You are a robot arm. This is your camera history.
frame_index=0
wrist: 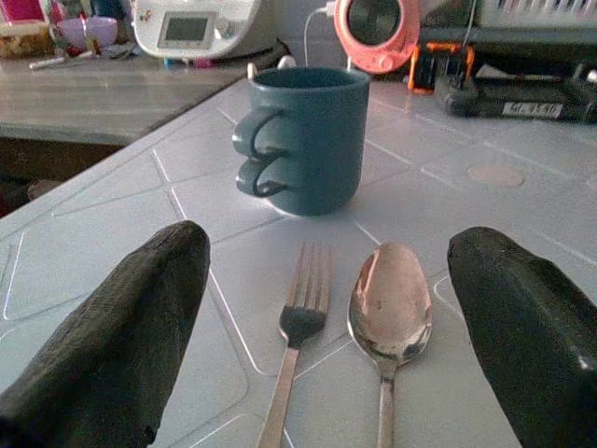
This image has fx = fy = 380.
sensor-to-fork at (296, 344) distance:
17.3 centimetres
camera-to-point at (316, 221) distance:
26.0 centimetres
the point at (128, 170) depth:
34.2 centimetres
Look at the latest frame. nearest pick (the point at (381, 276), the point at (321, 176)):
the point at (381, 276)
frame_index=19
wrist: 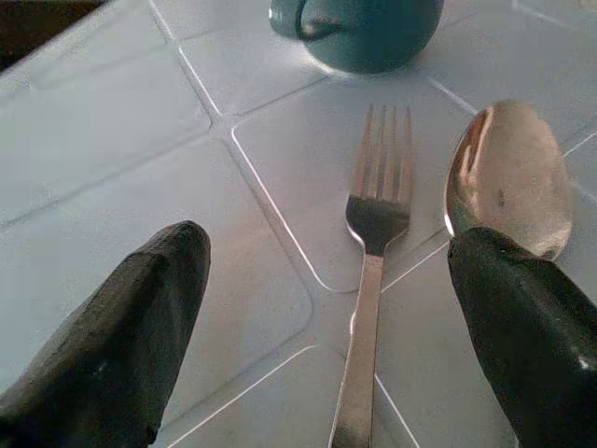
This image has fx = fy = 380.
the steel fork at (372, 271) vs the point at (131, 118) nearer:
the steel fork at (372, 271)
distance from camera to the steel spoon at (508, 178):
12.2 centimetres
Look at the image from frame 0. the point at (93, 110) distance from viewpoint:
50.3 centimetres
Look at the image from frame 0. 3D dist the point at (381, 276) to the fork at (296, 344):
5.4 centimetres
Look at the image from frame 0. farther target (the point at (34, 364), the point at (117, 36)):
the point at (117, 36)
